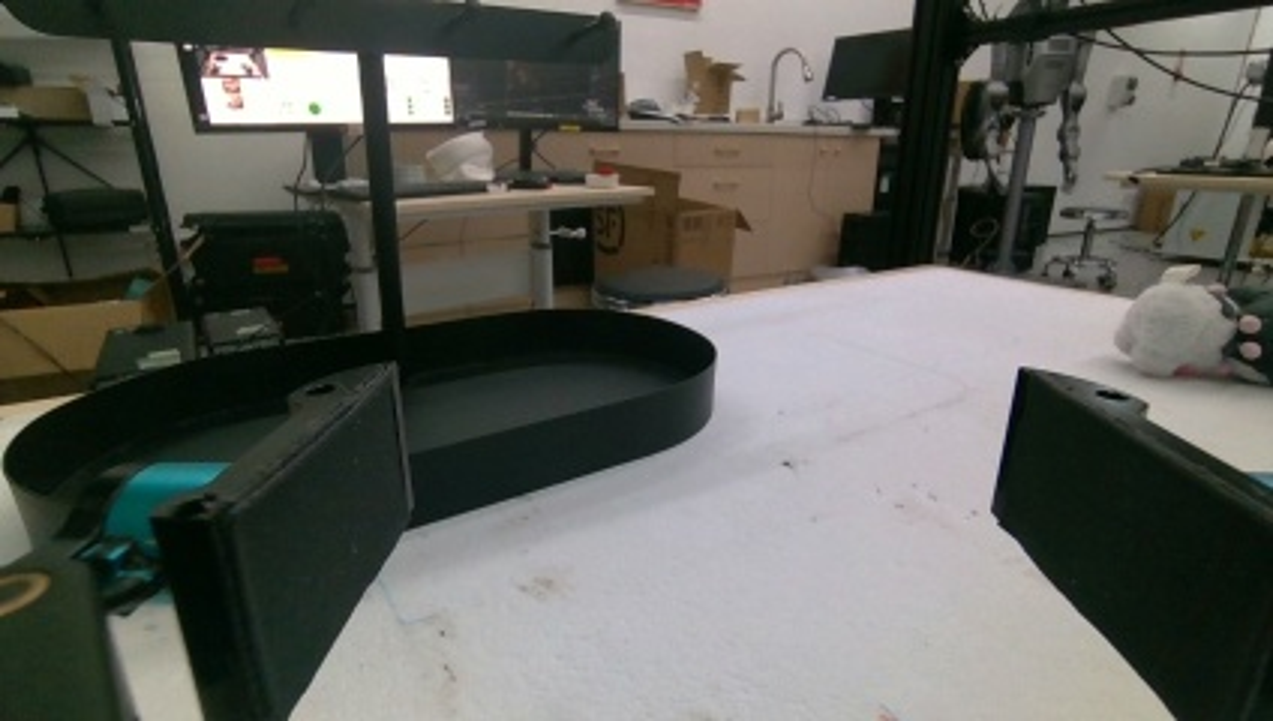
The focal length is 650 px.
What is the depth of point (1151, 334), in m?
0.39
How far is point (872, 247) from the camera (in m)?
3.35
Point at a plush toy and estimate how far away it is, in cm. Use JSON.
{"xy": [1196, 331], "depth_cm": 37.6}
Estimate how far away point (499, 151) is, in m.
2.21
